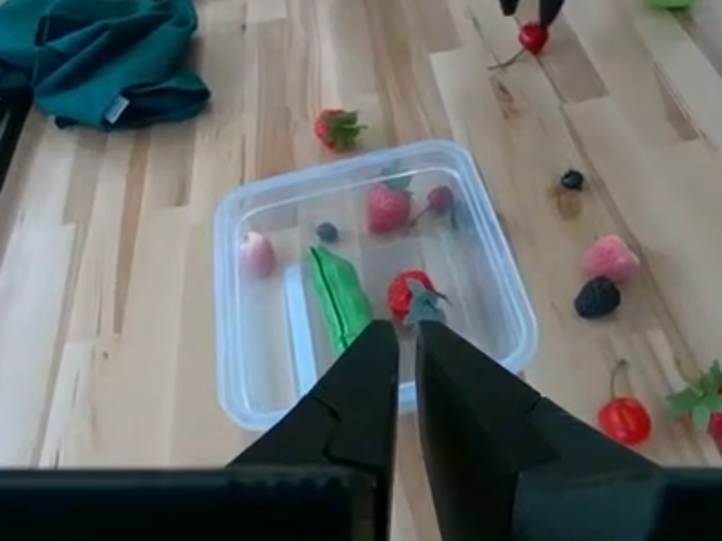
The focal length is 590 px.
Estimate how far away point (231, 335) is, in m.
0.394
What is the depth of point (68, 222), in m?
0.516
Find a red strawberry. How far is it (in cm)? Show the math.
Location: (339, 127)
Opposite edges: (314, 126), (357, 133)
Size in pixels = sqrt((357 - 314)**2 + (133 - 126)**2) = 44 px
Real size ~ 3.7 cm
Distance = focal length * real size / size in pixels = 590 * 3.7 / 44 = 49.6 cm
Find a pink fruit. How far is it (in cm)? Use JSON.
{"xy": [256, 253], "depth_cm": 43.2}
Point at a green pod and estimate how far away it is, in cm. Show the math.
Location: (346, 307)
Opposite edges: (318, 302), (361, 289)
Size in pixels = sqrt((361 - 318)**2 + (302 - 289)**2) = 45 px
Real size ~ 3.1 cm
Distance = focal length * real size / size in pixels = 590 * 3.1 / 45 = 40.6 cm
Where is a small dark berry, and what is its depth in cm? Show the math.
Location: (598, 298)
Opposite edges: (577, 308), (616, 288)
Size in pixels = sqrt((616 - 577)**2 + (308 - 288)**2) = 44 px
Real size ~ 2.7 cm
Distance = focal length * real size / size in pixels = 590 * 2.7 / 44 = 36.2 cm
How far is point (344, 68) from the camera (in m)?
0.580
